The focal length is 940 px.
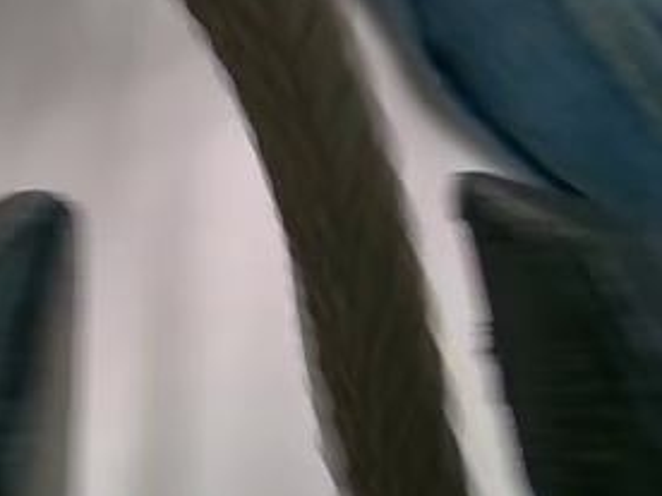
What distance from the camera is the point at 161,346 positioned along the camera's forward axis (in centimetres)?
21.1

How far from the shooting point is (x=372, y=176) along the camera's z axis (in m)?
0.081

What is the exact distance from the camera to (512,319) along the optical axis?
3.26 inches

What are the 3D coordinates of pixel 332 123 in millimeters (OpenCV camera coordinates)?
(0, -10, 79)

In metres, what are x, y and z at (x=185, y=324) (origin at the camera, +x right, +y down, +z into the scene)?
(-0.033, 0.017, 0.213)

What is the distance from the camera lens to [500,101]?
0.227 m

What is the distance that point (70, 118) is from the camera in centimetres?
26.2

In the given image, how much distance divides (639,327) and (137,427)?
0.495 ft

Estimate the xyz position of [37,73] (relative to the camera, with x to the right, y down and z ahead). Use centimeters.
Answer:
(-9.0, -5.3, 27.7)

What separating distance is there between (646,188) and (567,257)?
0.139 metres

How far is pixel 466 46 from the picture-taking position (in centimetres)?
23.7

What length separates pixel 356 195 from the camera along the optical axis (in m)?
0.080

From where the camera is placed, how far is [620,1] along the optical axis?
23.2 cm

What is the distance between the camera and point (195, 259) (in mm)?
223

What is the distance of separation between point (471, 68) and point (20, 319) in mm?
181
